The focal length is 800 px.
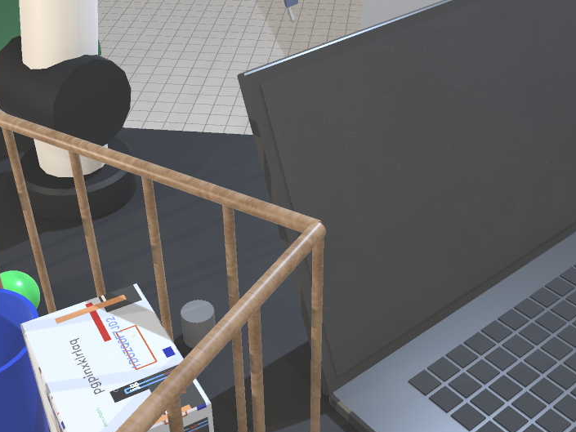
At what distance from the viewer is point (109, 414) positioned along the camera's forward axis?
0.34 m

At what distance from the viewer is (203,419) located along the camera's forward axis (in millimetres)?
352

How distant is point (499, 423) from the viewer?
51.3 cm

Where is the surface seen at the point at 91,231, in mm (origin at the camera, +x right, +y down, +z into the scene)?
(-112, 9, 459)

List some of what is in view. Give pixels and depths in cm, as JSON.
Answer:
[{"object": "cap", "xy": [197, 321], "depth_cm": 57.2}]

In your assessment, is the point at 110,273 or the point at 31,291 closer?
the point at 31,291

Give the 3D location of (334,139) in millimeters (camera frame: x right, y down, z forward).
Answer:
(30, -49, 510)

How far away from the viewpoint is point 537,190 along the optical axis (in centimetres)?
63.7

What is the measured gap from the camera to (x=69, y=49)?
0.65 m

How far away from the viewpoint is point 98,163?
0.72 m

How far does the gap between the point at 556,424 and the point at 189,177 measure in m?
0.29

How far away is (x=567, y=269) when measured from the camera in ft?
2.09

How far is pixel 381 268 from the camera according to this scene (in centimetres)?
54.8

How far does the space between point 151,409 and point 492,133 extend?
39.9 centimetres

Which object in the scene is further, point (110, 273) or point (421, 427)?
point (110, 273)

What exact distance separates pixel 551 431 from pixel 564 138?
0.25m

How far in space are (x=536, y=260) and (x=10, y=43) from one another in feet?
1.56
